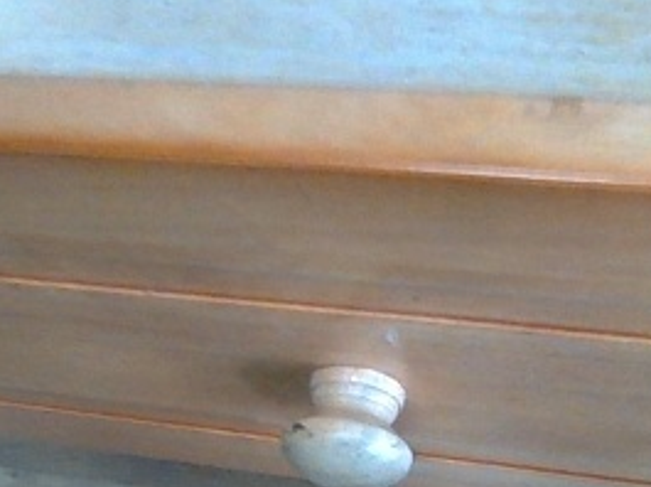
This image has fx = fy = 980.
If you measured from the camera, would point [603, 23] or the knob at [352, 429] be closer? knob at [352, 429]
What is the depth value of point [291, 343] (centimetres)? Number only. 17.8
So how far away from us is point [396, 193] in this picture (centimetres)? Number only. 13.2
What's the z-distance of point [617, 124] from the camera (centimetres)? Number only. 12.6
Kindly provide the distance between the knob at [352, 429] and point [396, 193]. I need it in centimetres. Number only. 5.7
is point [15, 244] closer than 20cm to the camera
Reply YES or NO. YES
